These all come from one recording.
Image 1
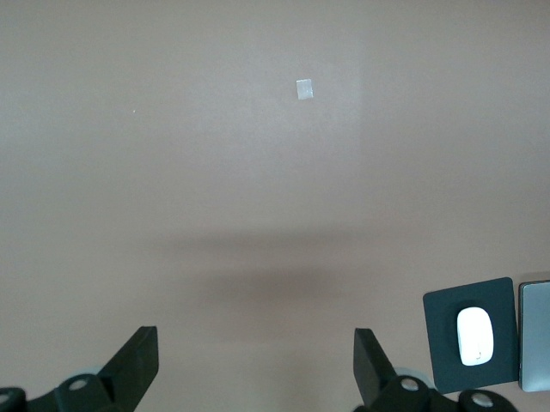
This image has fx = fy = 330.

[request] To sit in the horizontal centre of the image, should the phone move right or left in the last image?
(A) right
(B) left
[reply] B
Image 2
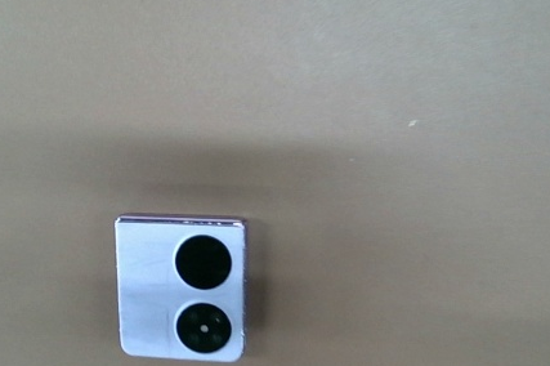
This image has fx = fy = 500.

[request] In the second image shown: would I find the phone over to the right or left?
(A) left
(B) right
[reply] A
